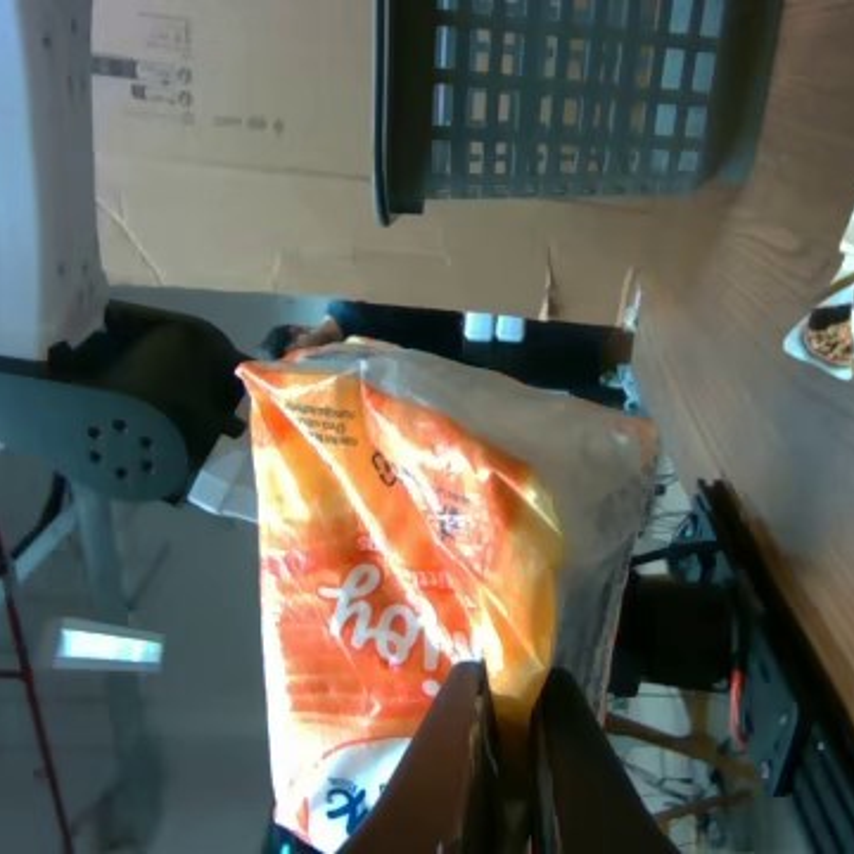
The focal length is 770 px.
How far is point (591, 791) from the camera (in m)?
0.063
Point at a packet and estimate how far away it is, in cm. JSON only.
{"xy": [456, 485], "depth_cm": 9.9}
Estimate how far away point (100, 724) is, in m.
3.837
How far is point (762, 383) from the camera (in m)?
0.540
